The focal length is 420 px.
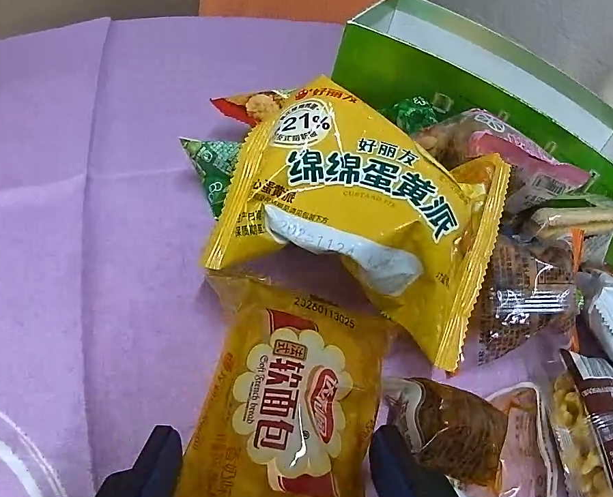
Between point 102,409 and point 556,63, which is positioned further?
point 556,63

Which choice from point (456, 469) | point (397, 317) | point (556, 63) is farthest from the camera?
point (556, 63)

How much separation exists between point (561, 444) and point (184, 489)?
0.518 feet

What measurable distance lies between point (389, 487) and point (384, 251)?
7.5cm

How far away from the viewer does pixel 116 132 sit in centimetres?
21.8

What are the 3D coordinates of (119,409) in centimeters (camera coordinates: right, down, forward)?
(-6.2, 5.2, 12.2)

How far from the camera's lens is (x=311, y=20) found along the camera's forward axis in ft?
2.044

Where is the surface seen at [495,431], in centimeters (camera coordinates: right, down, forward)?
(6.8, 6.1, 12.7)

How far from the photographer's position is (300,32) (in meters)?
0.387

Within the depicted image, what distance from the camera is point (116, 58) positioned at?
285 mm

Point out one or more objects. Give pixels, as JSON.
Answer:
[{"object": "soft-bread packet", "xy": [289, 447]}]

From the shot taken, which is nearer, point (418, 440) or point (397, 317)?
point (418, 440)

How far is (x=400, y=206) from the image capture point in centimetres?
13.8

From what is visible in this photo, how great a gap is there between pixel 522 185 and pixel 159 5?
0.714m

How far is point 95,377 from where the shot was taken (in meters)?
0.127

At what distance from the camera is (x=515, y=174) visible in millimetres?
179

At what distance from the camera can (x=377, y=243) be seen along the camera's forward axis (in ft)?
0.446

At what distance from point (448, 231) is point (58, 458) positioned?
151 millimetres
